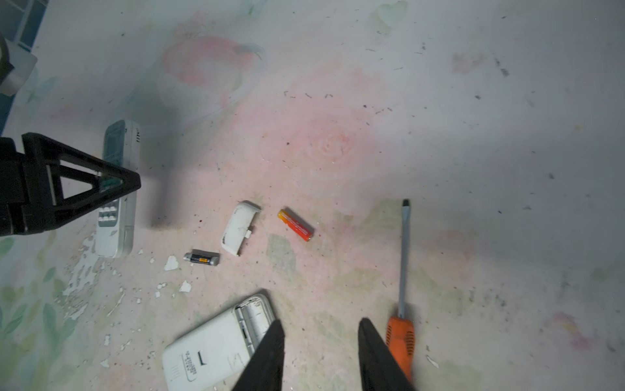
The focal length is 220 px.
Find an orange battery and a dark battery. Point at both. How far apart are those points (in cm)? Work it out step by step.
Orange battery: pixel (294, 224), depth: about 23.1 cm
Dark battery: pixel (198, 257), depth: about 25.5 cm
Difference across the image: about 11.9 cm
Depth difference = 25.5 - 23.1 = 2.4 cm
Total distance = sqrt(difference across the image^2 + depth difference^2) = sqrt(11.9^2 + 2.4^2) = 12.1 cm
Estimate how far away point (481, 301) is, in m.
0.187
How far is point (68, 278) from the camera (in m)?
0.316
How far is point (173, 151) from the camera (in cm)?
30.4
